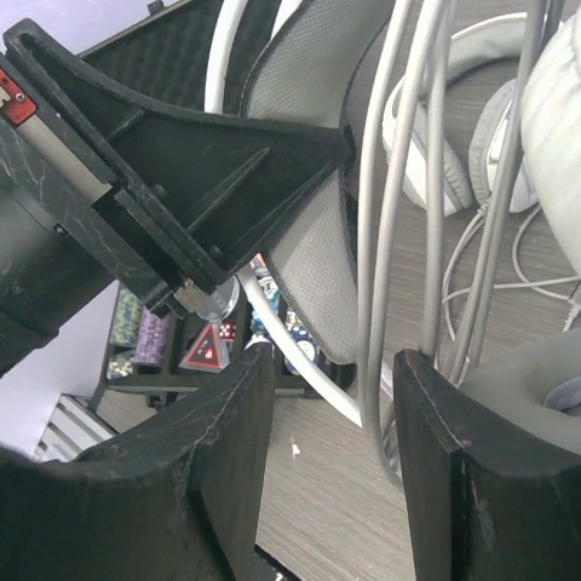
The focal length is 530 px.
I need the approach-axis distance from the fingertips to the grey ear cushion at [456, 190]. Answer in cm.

26.6 cm

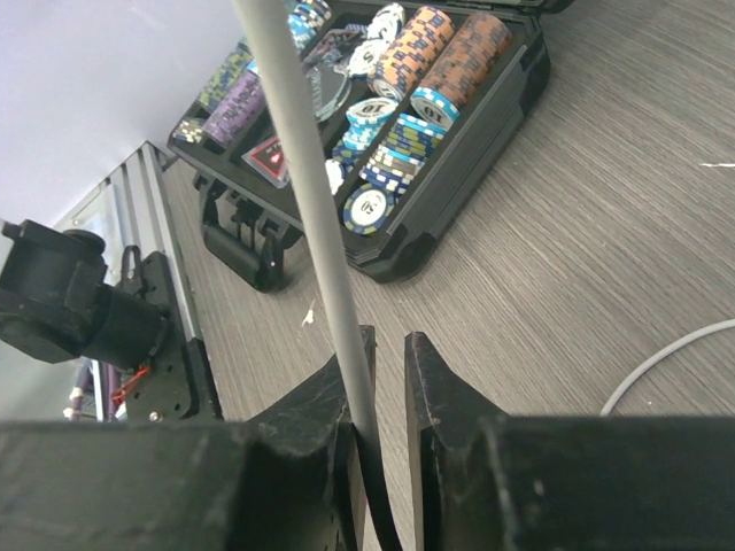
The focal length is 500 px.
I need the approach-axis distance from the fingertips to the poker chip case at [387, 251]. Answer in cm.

13.6 cm

